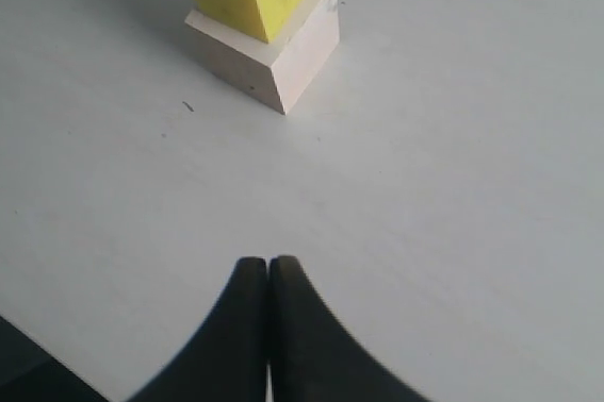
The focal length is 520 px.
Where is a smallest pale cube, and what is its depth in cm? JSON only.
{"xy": [274, 70], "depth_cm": 36.0}
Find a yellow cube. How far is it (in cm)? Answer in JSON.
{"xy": [255, 6], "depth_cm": 32.1}
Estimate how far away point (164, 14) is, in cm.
48.3
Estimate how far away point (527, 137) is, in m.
0.385
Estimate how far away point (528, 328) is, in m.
0.341
